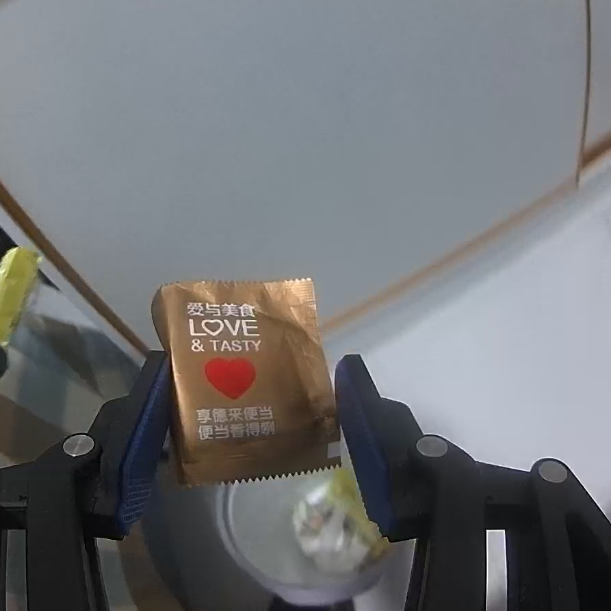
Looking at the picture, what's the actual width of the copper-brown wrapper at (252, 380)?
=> 44 millimeters.
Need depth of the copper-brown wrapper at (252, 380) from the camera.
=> 116 millimeters.
